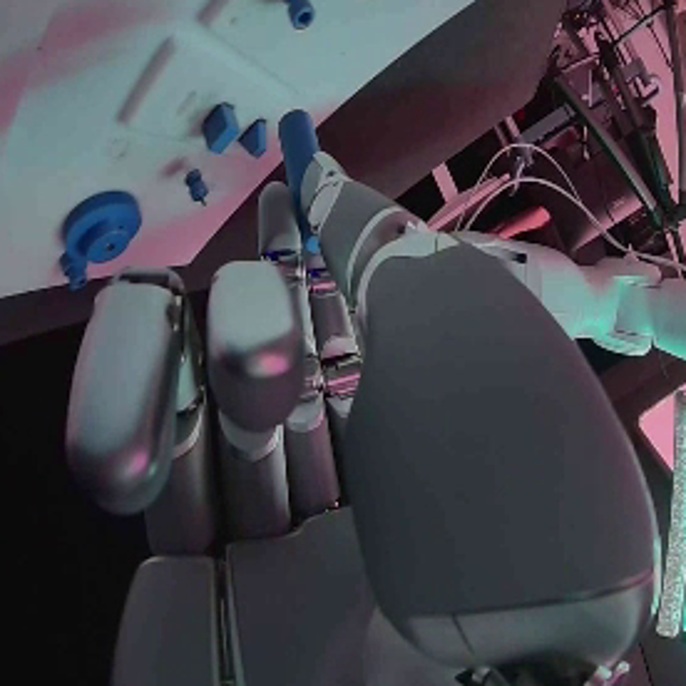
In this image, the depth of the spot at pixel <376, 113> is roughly 33.3 centimeters.
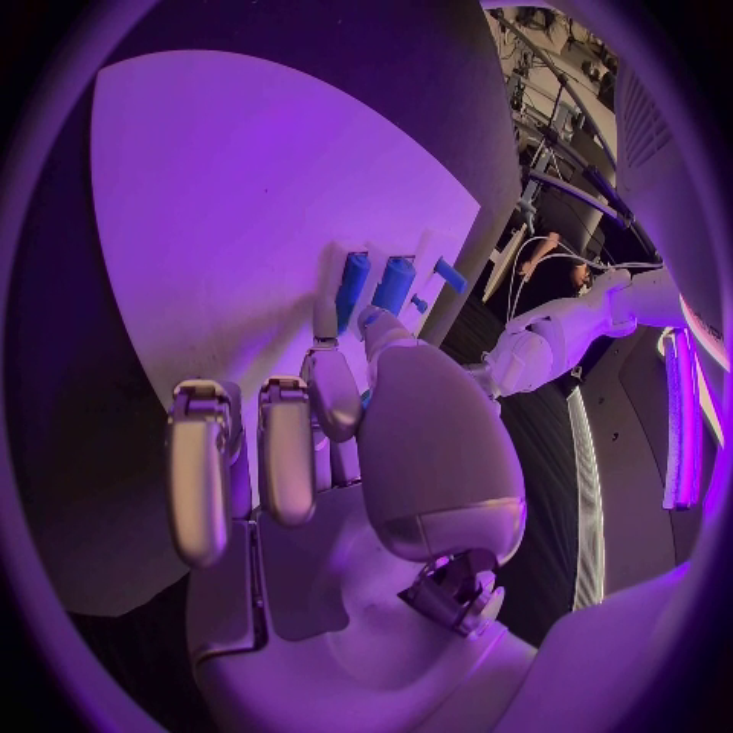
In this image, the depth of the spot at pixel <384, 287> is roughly 14.7 centimeters.
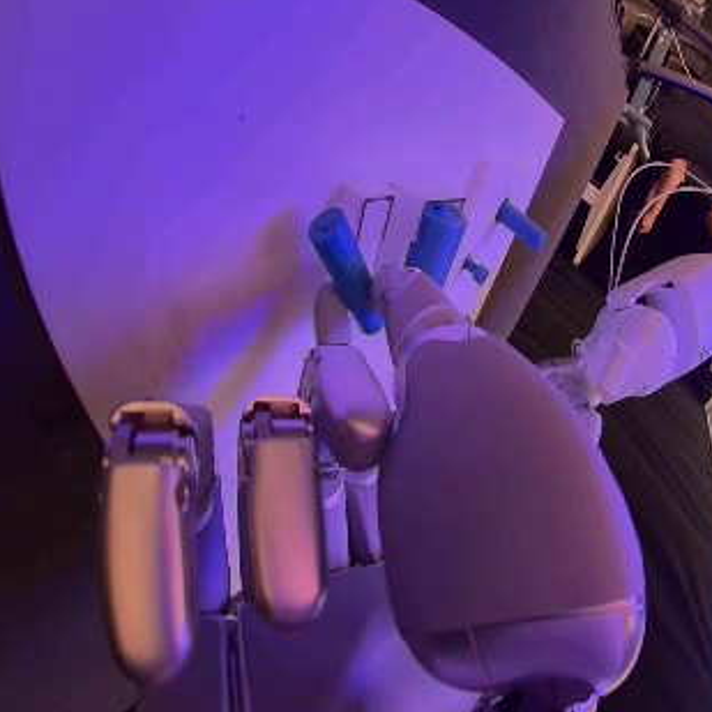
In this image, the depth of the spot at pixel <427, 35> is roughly 10.5 centimeters.
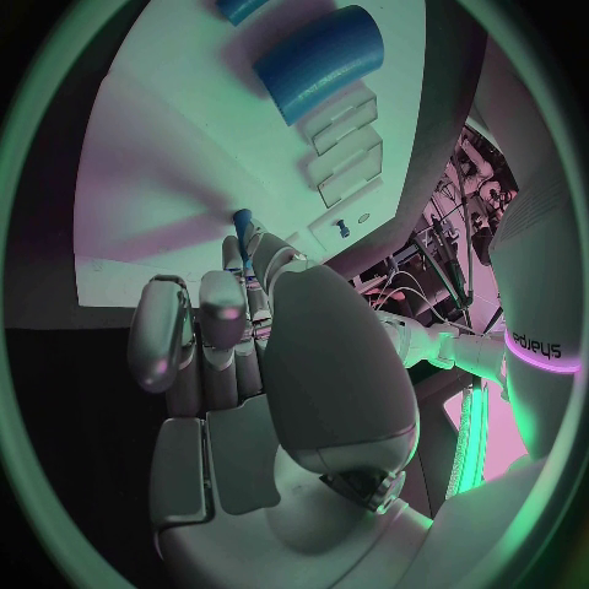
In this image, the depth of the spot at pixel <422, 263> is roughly 125.2 centimeters.
